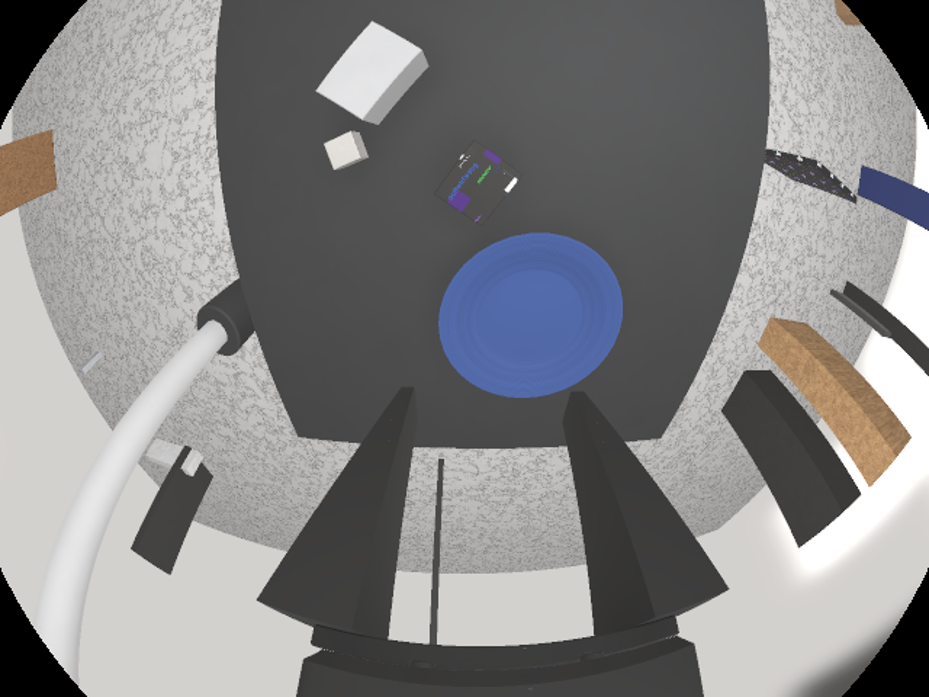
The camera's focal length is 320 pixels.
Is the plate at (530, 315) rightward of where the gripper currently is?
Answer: yes
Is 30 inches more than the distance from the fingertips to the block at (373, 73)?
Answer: yes
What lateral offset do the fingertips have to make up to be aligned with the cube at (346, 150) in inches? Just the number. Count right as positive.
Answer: -5.2
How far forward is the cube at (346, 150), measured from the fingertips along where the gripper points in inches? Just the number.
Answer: 8.6
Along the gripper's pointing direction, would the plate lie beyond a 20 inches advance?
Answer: no
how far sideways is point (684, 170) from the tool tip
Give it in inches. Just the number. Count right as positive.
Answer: 9.6
